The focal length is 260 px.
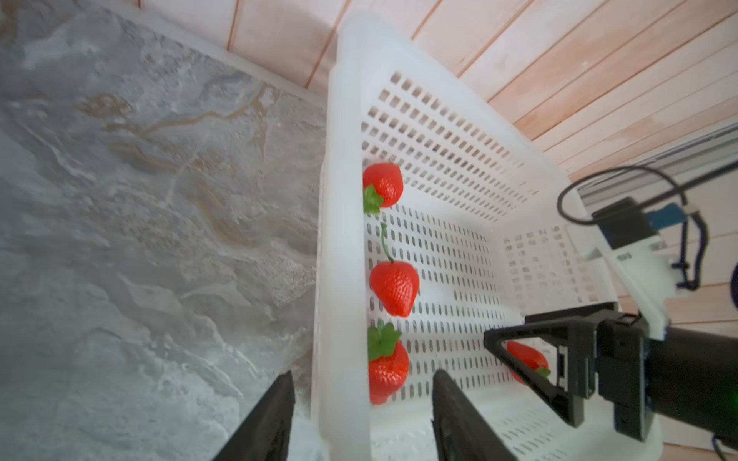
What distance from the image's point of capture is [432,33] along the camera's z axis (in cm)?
24.6

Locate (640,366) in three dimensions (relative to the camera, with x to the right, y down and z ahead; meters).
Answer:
(0.166, 0.073, 0.154)

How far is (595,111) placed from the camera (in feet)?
1.215

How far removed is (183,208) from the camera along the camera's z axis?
162 millimetres

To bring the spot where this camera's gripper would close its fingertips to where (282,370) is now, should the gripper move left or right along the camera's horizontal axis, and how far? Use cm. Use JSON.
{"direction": "left", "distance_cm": 5.2}

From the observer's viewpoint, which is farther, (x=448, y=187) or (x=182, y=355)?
(x=448, y=187)

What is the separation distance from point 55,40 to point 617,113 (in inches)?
23.60

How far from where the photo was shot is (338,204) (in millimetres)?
109

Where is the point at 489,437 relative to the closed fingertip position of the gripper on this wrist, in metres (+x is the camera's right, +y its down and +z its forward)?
(0.031, -0.004, -0.032)

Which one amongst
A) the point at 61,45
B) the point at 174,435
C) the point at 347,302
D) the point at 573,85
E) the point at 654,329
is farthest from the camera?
the point at 573,85

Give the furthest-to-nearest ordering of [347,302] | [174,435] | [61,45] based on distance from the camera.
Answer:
[61,45] > [174,435] > [347,302]

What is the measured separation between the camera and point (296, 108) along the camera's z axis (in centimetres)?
23.8

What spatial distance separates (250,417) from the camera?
0.237ft

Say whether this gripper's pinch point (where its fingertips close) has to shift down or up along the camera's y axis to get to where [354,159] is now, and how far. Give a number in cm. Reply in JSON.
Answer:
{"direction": "up", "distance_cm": 8.3}

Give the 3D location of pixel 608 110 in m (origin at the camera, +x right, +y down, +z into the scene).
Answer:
(0.352, -0.168, 0.369)

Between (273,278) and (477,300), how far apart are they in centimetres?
23.2

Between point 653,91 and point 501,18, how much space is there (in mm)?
281

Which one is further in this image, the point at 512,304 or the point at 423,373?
the point at 512,304

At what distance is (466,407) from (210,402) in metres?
0.137

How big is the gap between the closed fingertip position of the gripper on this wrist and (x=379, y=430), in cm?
11.6

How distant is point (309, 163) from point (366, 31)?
0.346 ft

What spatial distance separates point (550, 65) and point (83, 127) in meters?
0.420

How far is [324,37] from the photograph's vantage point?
0.236 m

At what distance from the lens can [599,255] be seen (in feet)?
0.613

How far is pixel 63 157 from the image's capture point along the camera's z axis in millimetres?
137

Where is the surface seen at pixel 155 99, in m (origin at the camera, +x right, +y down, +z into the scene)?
(-0.137, -0.085, 0.171)

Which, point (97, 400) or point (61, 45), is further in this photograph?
point (61, 45)
